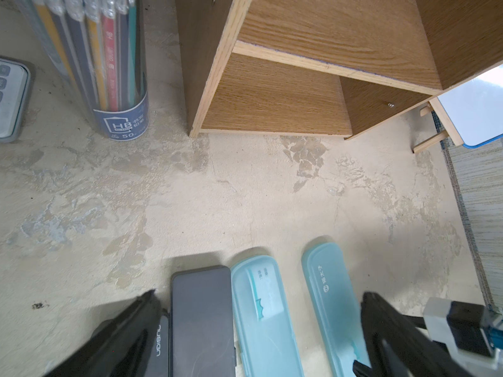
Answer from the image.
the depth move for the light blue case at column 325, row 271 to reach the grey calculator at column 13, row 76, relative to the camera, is closer
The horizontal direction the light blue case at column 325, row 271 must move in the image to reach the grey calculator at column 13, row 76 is left.
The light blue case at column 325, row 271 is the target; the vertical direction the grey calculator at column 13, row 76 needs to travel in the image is down.
